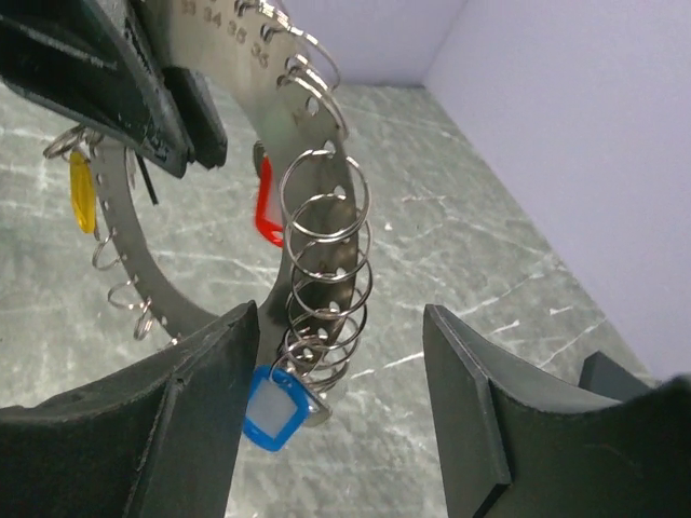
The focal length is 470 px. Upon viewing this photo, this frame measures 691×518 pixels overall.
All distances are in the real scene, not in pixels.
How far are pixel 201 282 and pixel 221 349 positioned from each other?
0.39m

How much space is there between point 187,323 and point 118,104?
8.8 cm

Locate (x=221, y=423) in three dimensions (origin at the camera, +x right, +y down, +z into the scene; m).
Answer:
(-0.029, 0.038, 0.110)

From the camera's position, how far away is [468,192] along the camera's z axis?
0.74 meters

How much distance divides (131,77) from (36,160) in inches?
17.93

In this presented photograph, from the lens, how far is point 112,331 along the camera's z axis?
42.5 cm

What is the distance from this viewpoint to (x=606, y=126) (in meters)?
0.63

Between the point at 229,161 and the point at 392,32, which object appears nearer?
the point at 229,161

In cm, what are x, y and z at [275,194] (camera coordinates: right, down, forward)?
(-2.0, -1.8, 13.4)

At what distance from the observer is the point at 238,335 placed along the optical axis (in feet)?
0.41

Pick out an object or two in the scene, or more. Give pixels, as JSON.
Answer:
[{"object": "keyring", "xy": [316, 119]}]

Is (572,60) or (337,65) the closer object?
(572,60)

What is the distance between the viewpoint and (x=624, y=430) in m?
0.04

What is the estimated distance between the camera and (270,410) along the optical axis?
14.8 cm

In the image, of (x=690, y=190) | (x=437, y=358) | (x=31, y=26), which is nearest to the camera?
(x=437, y=358)

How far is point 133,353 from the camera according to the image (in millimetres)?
419

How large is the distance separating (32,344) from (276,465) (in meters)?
0.23

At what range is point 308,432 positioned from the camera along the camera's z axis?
42.3 centimetres
